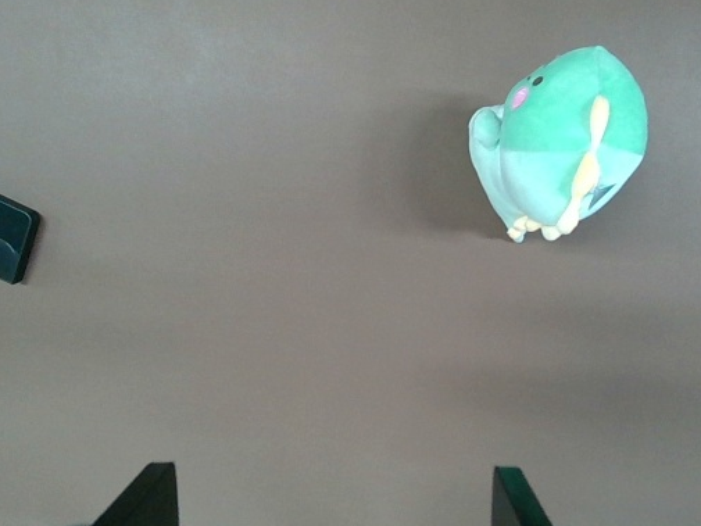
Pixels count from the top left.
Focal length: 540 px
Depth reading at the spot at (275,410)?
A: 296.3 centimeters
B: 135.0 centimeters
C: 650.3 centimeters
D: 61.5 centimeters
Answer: D
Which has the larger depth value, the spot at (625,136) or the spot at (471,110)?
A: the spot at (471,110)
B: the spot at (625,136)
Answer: A
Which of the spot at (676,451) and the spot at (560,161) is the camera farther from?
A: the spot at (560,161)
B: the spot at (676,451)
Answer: B
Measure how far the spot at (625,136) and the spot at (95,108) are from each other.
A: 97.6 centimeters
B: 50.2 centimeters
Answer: B
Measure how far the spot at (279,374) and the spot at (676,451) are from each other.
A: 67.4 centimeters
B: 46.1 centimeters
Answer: B
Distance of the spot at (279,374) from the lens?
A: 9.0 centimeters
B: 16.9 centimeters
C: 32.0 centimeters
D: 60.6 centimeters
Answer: D
